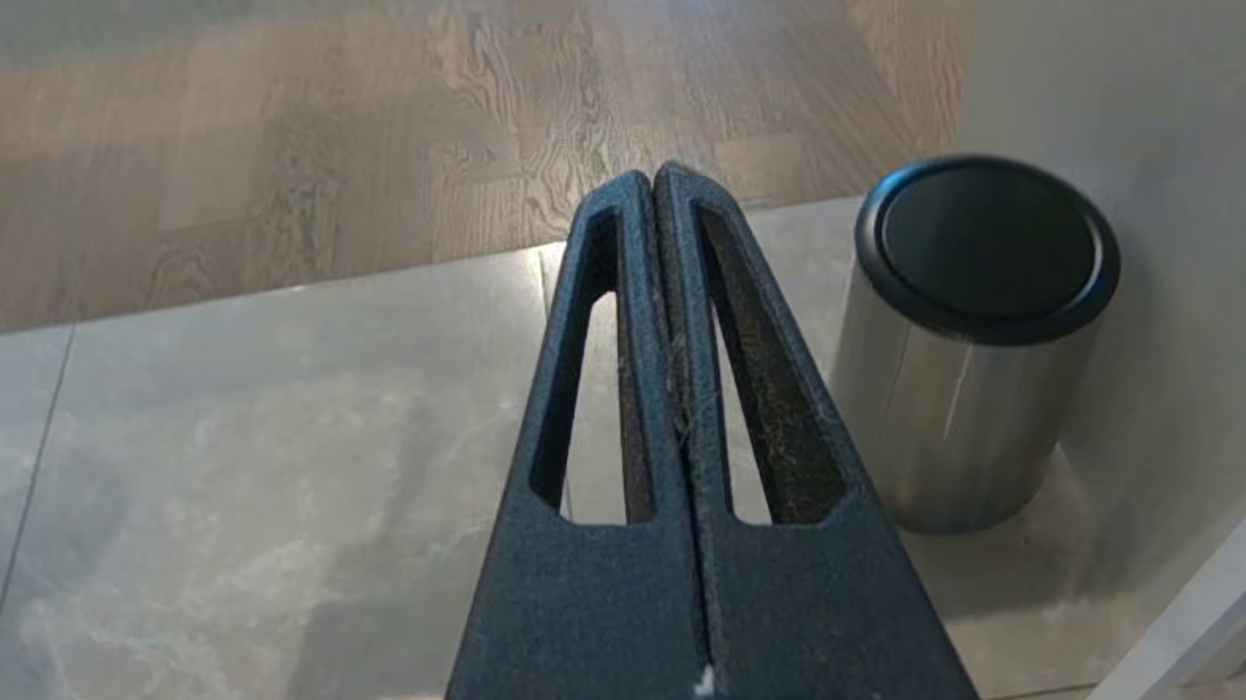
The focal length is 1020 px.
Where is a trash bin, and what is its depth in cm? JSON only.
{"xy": [987, 244], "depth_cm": 80.9}
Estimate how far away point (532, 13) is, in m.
1.543
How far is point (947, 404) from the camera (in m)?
0.819
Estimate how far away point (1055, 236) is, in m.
0.805
